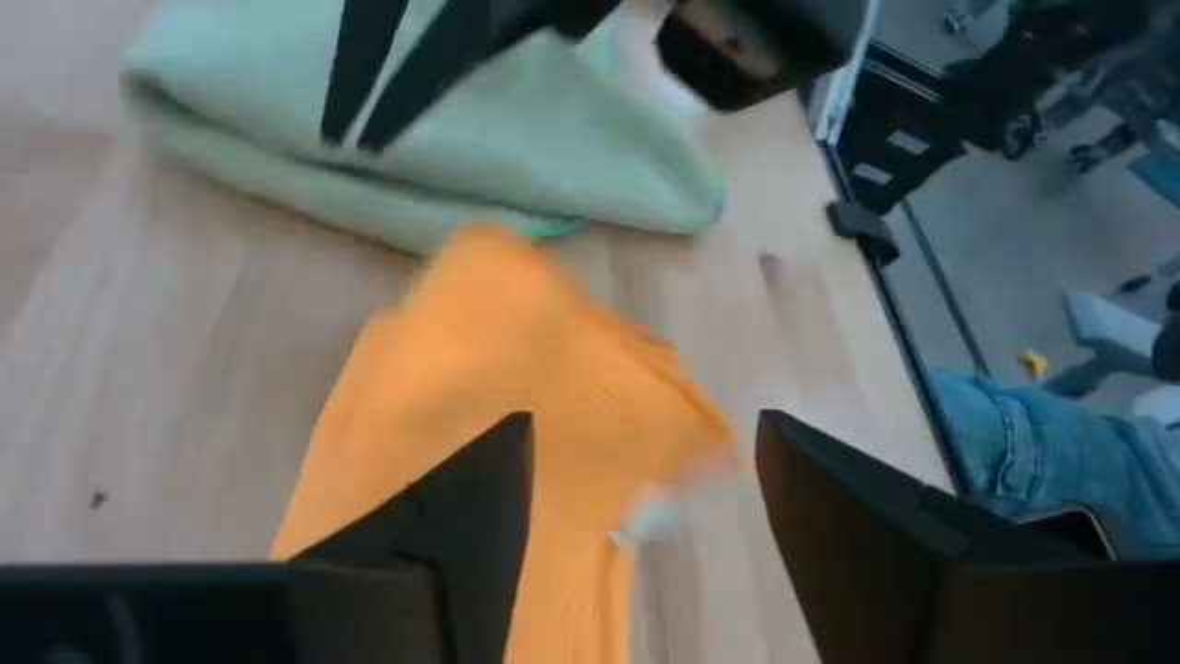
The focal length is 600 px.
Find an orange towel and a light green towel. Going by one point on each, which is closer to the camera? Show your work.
Orange towel: at (498, 343), depth ≈ 21.1 cm
Light green towel: at (542, 154), depth ≈ 26.3 cm
Depths: 21.1 < 26.3
Answer: orange towel
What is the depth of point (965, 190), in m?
2.375
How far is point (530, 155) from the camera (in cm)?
25.7
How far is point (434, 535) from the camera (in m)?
0.063
